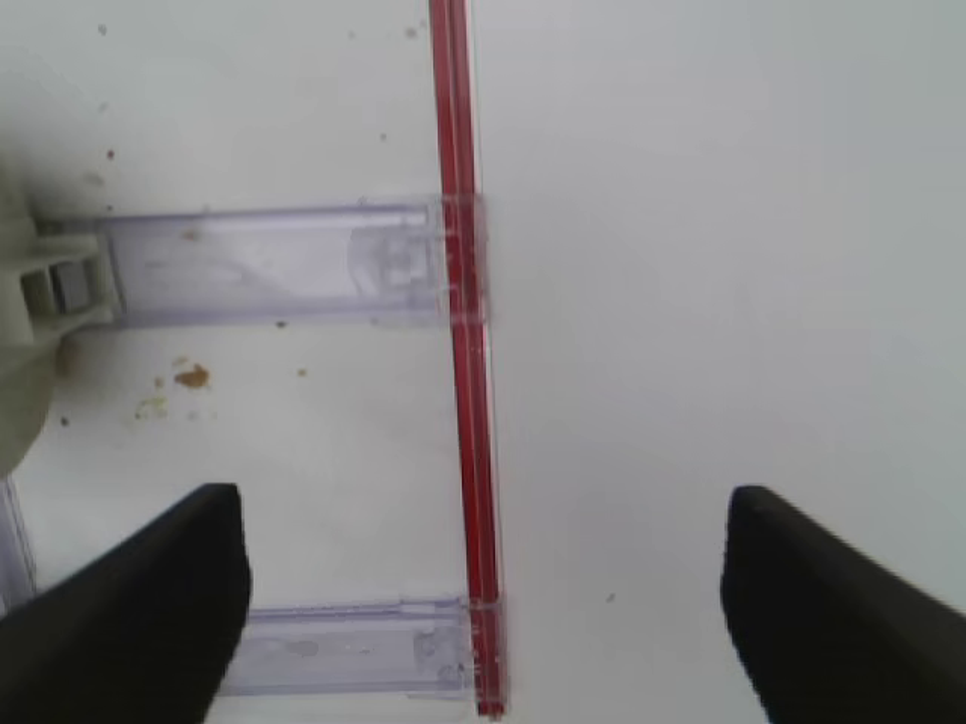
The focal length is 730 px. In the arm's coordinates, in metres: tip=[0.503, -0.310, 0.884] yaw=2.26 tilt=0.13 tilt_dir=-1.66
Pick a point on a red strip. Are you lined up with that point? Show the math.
Red strip: pixel (450, 49)
Where the gripper would land: (518, 338)
Gap right in the picture: about -0.022 m
Gap up in the picture: about 0.085 m
Picture right, in the arm's axes = (cos(yaw), sin(yaw)) = (cos(2.26), sin(2.26)) = (-0.636, 0.772)
Picture up, in the arm's axes = (-sin(yaw), cos(yaw)) = (-0.772, -0.636)
Move = gap right * picture right + gap up * picture up = -0.022 * (-0.636, 0.772) + 0.085 * (-0.772, -0.636) = (-0.052, -0.071) m
New position = tip + move = (0.503, -0.310) + (-0.052, -0.071) = (0.451, -0.381) m
Length of the move = sqrt((-0.052)^2 + (-0.071)^2) = 0.088 m
Lined up (within 0.02 m)? 0.088 >= 0.02, so no
